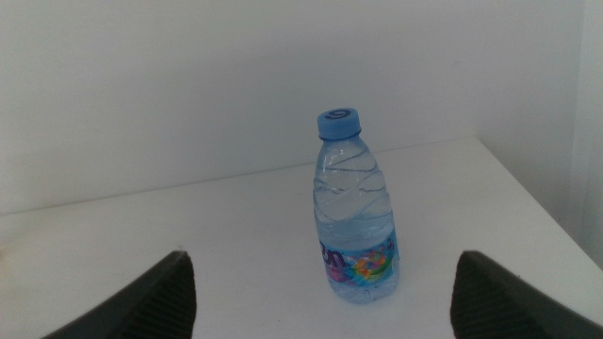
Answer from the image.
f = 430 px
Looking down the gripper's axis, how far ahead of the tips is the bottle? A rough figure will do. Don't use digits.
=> Eight inches
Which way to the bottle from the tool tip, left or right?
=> Right
